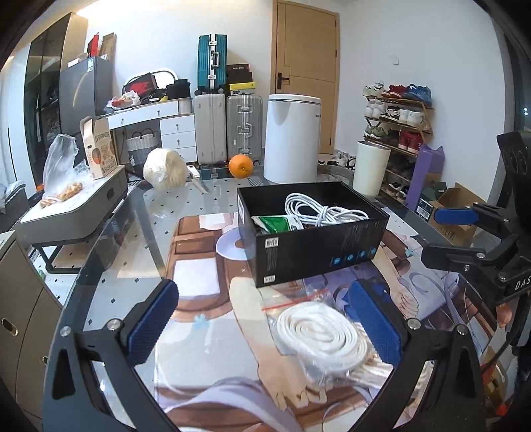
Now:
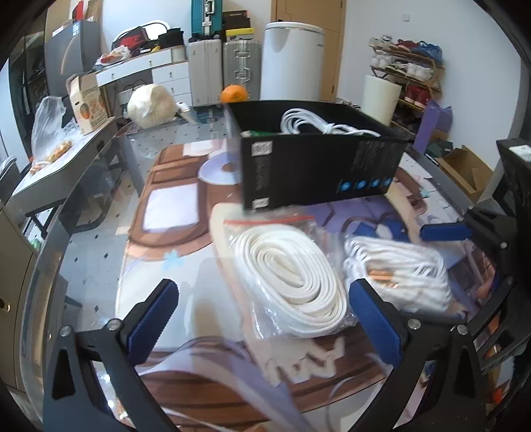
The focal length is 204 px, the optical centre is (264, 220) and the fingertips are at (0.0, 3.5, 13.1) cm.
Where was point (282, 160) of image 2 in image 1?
[286, 249]
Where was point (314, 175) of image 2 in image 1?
[310, 256]
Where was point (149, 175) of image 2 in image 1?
[171, 244]
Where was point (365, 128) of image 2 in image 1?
[355, 208]
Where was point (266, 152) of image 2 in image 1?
[275, 244]
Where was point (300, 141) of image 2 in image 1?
[300, 234]
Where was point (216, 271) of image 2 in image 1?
[238, 331]
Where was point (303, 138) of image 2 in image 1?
[302, 232]
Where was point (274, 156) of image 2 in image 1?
[280, 247]
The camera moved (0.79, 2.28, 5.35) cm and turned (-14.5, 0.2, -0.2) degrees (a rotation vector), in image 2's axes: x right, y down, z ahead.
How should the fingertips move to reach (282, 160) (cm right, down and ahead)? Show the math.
In image 1: (286, 249)
Lens distortion: small
With the camera's turn undone = (286, 249) rotated by (14.5, -0.2, 0.2) degrees = (285, 197)
Shift in y = 197 - 160 = 37 px
Pixels from centre = 197 - 220 = -23 px
Depth = (focal length * move down - pixels from centre * move ahead) / shift = (204 * 2.28 - (-23) * 5.35) / 37 = (465.12 - (-123.05)) / 37 = 588.17 / 37 = 15.9 cm
Right of the camera: about 1.5 cm
Down from the camera: about -4.8 cm
From the fingertips = (right, down, depth) - fingertips = (1.5, -4.8, 15.9) - (0.0, 3.5, 13.1) = (1.5, -8.3, 2.8) cm
Is that point where the fingertips would close? no
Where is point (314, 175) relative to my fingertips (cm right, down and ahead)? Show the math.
In image 1: (310, 256)
Lens distortion: too large to triangulate
Depth by eye: about 16.8 cm
Right of the camera: about 4.2 cm
Down from the camera: about -3.9 cm
From the fingertips = (right, down, depth) - fingertips = (4.2, -3.9, 16.8) - (0.0, 3.5, 13.1) = (4.2, -7.4, 3.7) cm
Is that point where the fingertips would close? no
